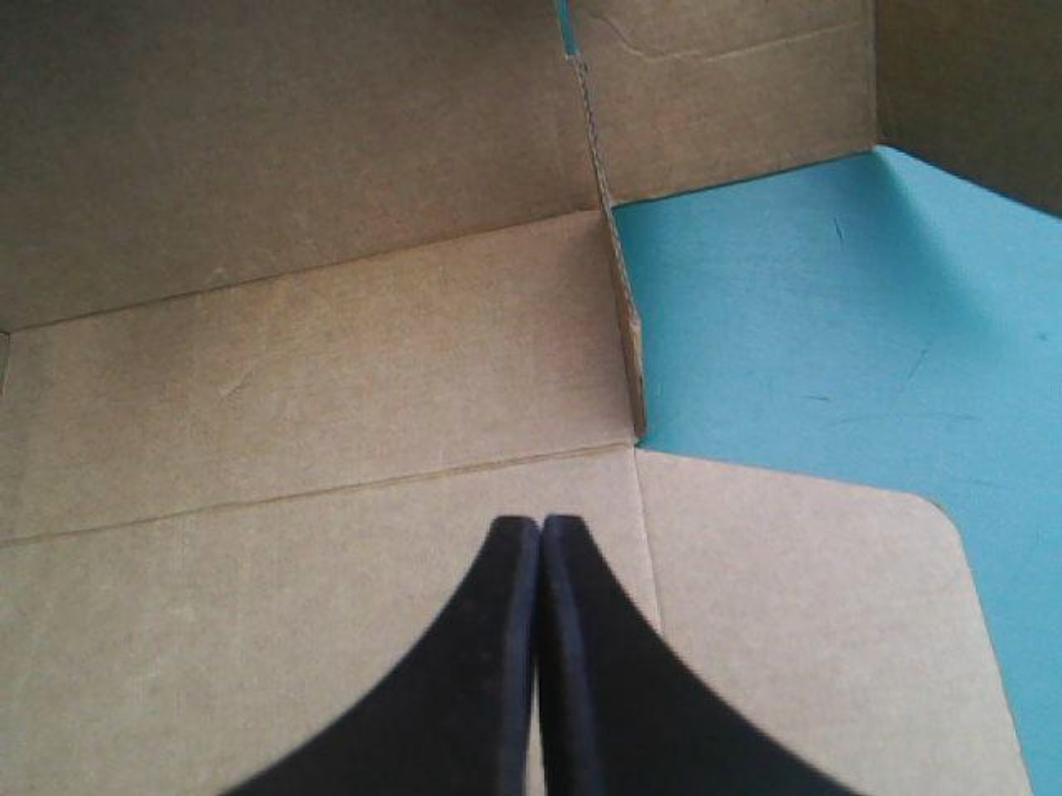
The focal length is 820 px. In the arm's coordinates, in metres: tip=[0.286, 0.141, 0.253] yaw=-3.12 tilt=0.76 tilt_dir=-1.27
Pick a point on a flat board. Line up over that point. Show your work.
Flat board: at (301, 382)
Spot straight below the gripper: (653, 629)
Offset right in the image ≈ -0.141 m
Offset up in the image ≈ 0.095 m
Image right, in the arm's axes = (cos(yaw), sin(yaw)) = (cos(-3.12), sin(-3.12)) = (-1.000, -0.022)
Image up, in the arm's axes = (-sin(yaw), cos(yaw)) = (0.022, -1.000)
Move = offset right * image right + offset up * image up = -0.141 * (-1.000, -0.022) + 0.095 * (0.022, -1.000) = (0.143, -0.092) m
New position = tip + move = (0.286, 0.141) + (0.143, -0.092) = (0.429, 0.049) m
Distance to move = sqrt(0.143^2 + (-0.092)^2) = 0.170 m
Lined up to begin with (within 0.02 m)? 0.170 >= 0.02, so no
